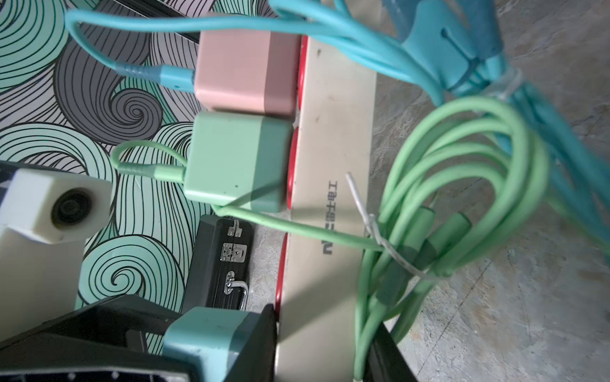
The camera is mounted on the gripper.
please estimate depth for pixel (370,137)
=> 81 millimetres.
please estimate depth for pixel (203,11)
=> 554 millimetres.
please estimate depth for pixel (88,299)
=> 474 millimetres.
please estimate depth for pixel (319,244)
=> 81 millimetres.
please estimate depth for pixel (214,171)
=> 93 millimetres.
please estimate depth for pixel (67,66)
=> 470 millimetres.
